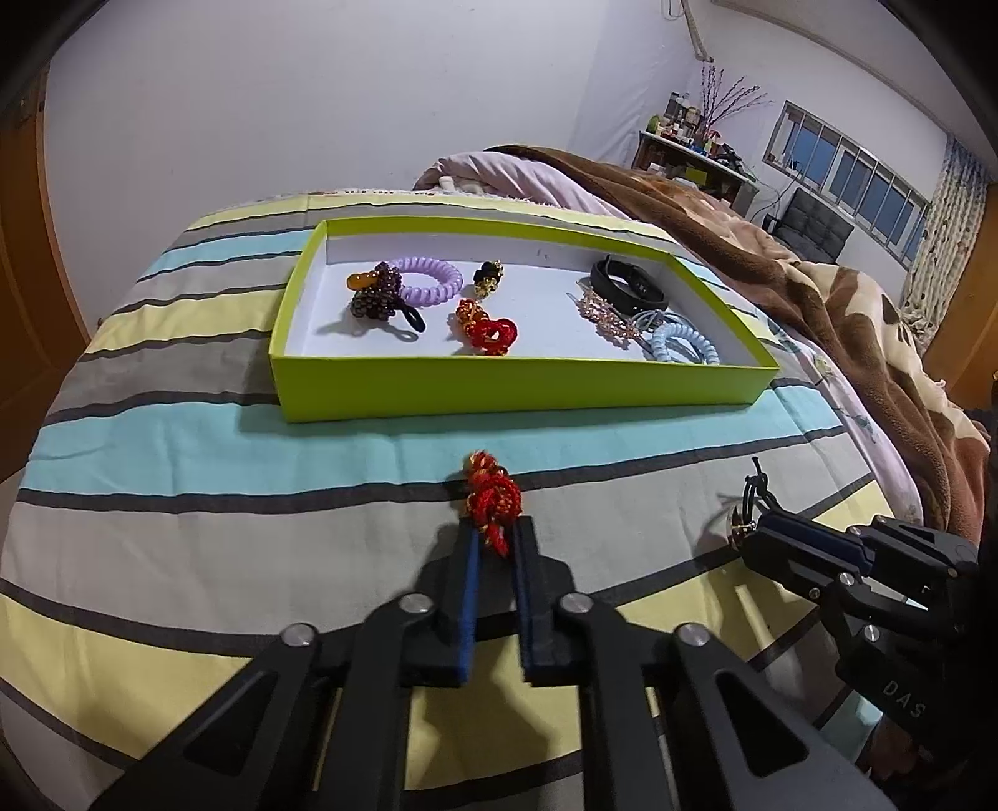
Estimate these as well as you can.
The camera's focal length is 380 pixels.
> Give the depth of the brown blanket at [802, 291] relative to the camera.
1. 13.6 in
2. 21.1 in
2. 21.1 in
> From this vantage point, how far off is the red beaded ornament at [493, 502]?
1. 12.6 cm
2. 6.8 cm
1. 12.6 cm
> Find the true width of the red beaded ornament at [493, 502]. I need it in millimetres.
18 mm
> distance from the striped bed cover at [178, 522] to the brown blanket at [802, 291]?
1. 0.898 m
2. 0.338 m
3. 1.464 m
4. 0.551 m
1. 0.898 m
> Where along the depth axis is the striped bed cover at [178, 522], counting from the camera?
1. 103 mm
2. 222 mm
1. 103 mm
